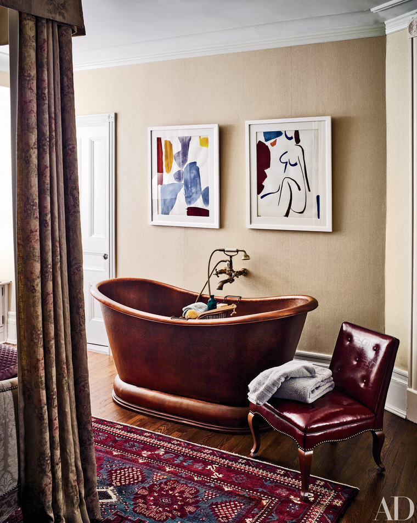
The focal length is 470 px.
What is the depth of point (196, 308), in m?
3.47
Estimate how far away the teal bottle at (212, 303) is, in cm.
339.1
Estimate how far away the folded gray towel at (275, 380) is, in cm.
249.2
